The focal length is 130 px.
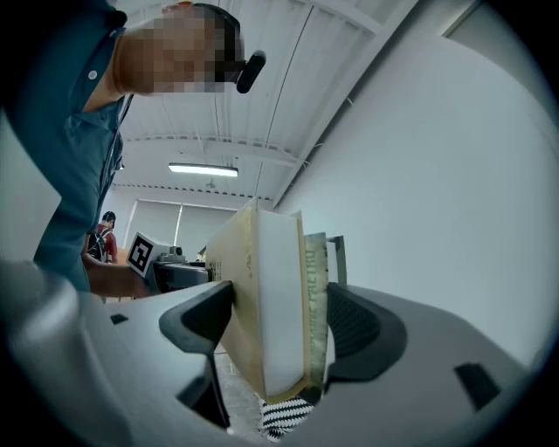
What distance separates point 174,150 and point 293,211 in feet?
7.501

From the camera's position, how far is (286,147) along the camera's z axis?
1.888 metres

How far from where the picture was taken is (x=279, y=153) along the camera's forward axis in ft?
6.337

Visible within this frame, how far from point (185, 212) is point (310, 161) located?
3.547 m

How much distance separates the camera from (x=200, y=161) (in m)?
2.151

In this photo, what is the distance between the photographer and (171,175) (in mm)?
2502

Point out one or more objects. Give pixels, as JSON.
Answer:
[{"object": "white page block", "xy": [279, 298]}]

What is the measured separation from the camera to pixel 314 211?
1.668 metres

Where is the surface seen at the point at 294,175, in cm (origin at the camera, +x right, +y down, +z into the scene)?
(24.4, -79.3, 223.5)

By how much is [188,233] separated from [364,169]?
4031mm

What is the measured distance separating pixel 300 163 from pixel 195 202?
3069 mm

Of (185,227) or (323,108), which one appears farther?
(185,227)

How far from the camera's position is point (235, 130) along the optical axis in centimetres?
156.6

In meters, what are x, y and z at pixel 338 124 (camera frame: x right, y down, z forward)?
(0.647, -1.078, 1.220)

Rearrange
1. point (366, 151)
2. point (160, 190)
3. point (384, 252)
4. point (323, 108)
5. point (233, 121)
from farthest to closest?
1. point (160, 190)
2. point (233, 121)
3. point (323, 108)
4. point (366, 151)
5. point (384, 252)

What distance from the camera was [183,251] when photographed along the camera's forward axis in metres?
3.063

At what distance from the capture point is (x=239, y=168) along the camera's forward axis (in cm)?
241.3

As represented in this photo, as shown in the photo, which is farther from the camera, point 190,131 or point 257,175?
point 257,175
